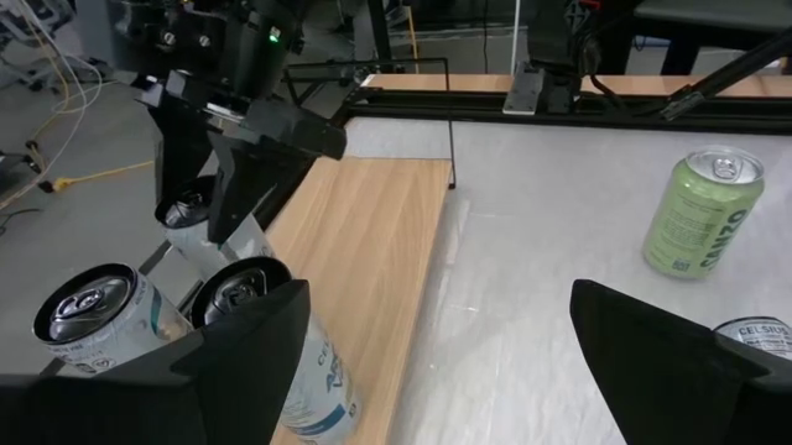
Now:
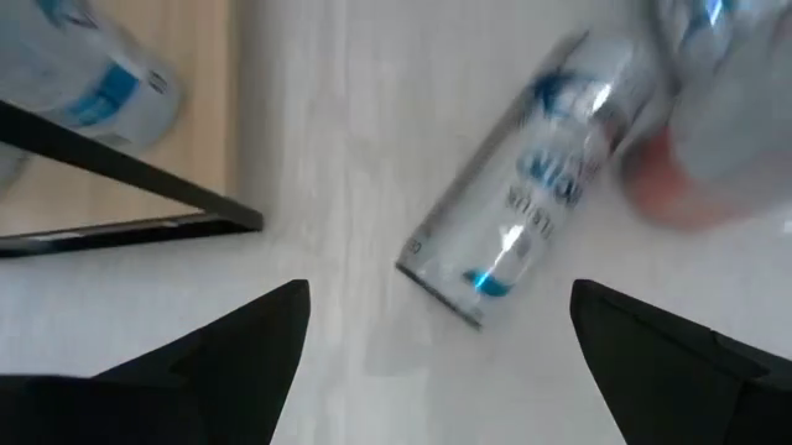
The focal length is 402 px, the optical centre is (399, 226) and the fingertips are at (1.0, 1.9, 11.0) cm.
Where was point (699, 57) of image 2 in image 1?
out of view
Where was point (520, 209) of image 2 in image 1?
out of view
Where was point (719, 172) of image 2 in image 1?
out of view
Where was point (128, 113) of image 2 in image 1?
[330, 431]
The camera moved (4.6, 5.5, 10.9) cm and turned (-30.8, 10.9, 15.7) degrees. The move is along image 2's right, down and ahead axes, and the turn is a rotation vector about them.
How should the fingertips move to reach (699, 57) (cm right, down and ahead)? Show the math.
Match in image 1: out of view, so can't triangulate
Depth: about 20.2 cm
Right of the camera: about 15.3 cm
Down from the camera: about -8.6 cm
From the fingertips = (right, down, depth) - fingertips = (15.3, -8.6, 20.2) - (1.0, 1.9, 11.0) = (14.3, -10.5, 9.2) cm
Would the fingertips close on that exact spot? no
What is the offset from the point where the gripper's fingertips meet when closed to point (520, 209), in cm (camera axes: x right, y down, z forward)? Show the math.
Match in image 1: out of view, so can't triangulate
Depth: about 17.7 cm
Right of the camera = (x - centre x) * depth / focal length = (520 - 399) * 17.7 / 402 = 5.3 cm
Down from the camera = (y - centre y) * depth / focal length = (209 - 226) * 17.7 / 402 = -0.7 cm
From the fingertips = (right, down, depth) - fingertips = (5.3, -0.7, 17.7) - (1.0, 1.9, 11.0) = (4.3, -2.6, 6.7) cm
Would the fingertips close on that exact spot? no
